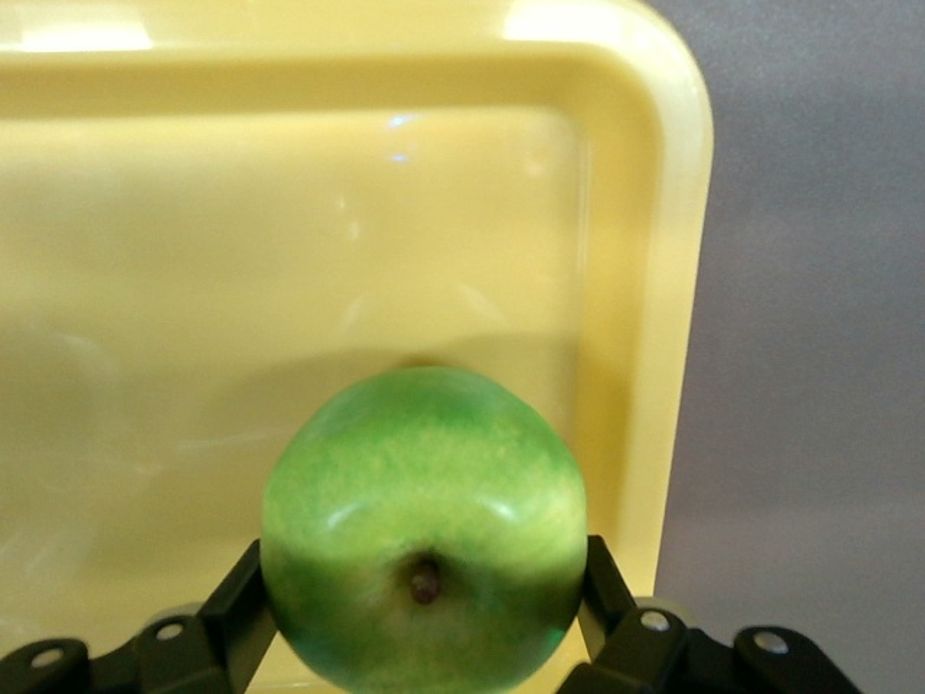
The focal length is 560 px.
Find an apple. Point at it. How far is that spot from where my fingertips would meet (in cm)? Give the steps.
Where the fingertips would meet: pixel (429, 552), depth ≈ 16.4 cm
Apple: pixel (425, 531), depth ≈ 11.7 cm
Forward = object depth - fingertip depth = 11.7 - 16.4 = -4.7 cm
Right of the fingertips ≈ 0.2 cm
Down from the fingertips ≈ -2.2 cm
Total distance = √(forward² + right² + down²) = √((-4.7)² + 0.2² + (-2.2)²) = 5.2 cm
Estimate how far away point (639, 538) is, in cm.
17.3
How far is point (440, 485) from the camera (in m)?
0.117
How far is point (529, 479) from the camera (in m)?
0.122
